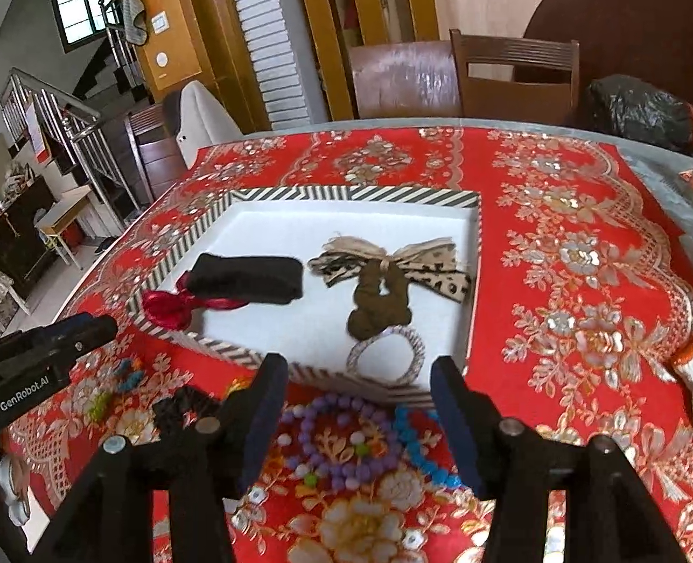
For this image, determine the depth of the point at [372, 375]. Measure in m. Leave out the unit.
0.233
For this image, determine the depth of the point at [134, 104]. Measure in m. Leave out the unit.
2.658
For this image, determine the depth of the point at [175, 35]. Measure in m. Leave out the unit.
0.879
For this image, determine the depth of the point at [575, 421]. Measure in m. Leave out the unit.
0.174
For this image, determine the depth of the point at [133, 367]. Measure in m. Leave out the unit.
0.279
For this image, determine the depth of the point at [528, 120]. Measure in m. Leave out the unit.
0.765
